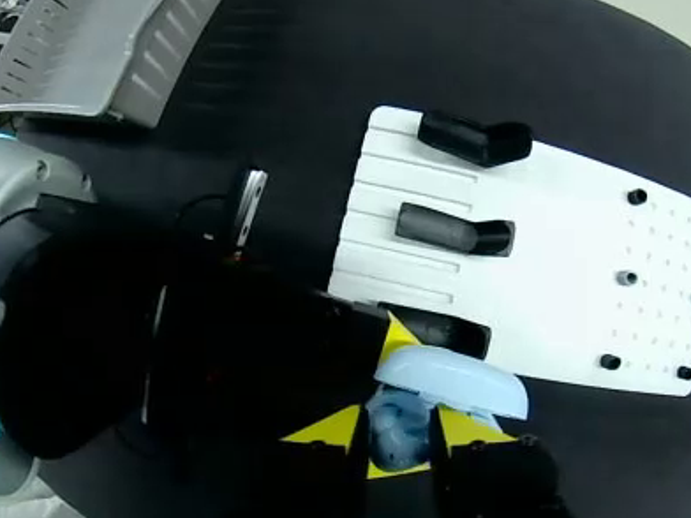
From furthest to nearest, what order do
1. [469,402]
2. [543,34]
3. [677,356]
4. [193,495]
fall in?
[193,495]
[543,34]
[677,356]
[469,402]

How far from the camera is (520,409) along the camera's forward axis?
0.094 metres

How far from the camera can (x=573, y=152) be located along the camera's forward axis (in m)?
0.223

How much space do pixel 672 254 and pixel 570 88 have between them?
15.1 cm

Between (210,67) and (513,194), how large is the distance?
26.7 cm

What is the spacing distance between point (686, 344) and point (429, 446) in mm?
252

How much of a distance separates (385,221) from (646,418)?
9.94 inches

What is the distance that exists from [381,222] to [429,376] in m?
0.148

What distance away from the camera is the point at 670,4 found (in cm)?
18.8

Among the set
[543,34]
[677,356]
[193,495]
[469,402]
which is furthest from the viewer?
[193,495]

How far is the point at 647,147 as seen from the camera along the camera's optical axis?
21.2cm

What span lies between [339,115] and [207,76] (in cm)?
13.1

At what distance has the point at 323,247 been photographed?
0.815 ft

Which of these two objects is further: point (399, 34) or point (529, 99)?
point (399, 34)

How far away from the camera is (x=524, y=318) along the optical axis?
218mm

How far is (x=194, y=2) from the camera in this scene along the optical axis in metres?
0.256

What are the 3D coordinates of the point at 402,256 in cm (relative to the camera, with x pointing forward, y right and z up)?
(23.5, 3.6, 0.2)

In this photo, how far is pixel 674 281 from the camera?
0.646 feet

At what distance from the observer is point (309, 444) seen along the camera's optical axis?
0.086 meters

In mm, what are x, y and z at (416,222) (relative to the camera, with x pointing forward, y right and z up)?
(208, 40, 21)

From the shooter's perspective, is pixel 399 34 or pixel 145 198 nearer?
pixel 399 34

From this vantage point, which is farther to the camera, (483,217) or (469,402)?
(483,217)

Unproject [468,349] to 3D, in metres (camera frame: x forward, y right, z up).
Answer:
(0.196, 0.068, -0.051)
